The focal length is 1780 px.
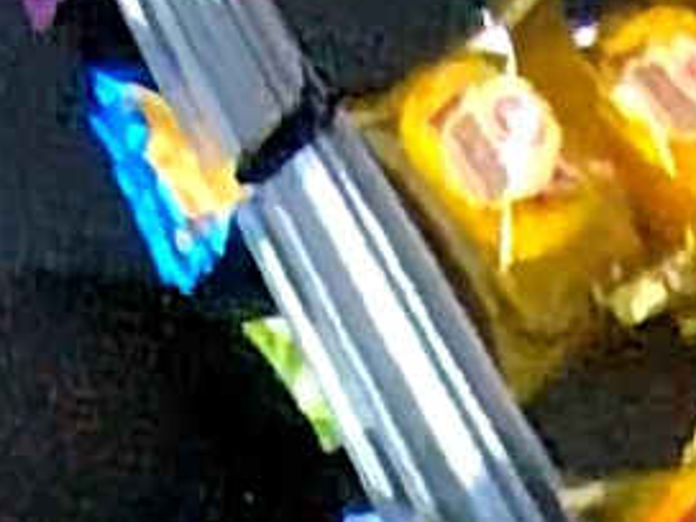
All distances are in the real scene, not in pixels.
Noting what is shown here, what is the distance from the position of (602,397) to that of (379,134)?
4.20 inches

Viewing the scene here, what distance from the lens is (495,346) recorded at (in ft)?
1.568

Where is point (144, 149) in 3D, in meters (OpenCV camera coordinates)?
(-0.108, -0.059, 0.948)

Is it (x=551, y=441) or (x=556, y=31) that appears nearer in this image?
(x=551, y=441)

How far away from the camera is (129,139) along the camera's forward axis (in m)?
0.954

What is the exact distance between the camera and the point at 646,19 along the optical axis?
0.521m

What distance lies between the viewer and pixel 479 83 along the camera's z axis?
0.491m

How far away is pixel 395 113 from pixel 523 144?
0.056 metres

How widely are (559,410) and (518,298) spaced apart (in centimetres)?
3.2

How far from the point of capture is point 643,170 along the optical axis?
47.0 centimetres

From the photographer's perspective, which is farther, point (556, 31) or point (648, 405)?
point (556, 31)

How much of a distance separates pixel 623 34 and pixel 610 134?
5.9 cm

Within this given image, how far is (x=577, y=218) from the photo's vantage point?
466 mm

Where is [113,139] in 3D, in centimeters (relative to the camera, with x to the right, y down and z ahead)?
(-12.7, -6.6, 96.5)

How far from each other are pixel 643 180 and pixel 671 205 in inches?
0.42

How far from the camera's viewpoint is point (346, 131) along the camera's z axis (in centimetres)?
53.1

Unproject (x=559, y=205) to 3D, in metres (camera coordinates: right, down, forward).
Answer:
(0.055, -0.014, 0.465)

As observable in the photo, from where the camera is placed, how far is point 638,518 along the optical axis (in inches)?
16.58

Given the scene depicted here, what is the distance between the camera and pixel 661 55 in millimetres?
503
